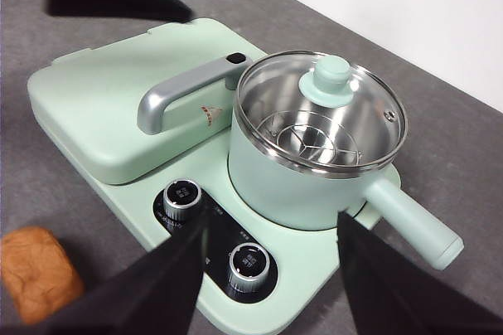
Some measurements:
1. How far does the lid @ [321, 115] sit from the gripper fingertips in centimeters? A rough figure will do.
roughly 23 centimetres
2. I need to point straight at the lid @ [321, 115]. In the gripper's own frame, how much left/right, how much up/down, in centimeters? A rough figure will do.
4 centimetres right, 3 centimetres down
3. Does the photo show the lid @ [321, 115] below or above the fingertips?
above
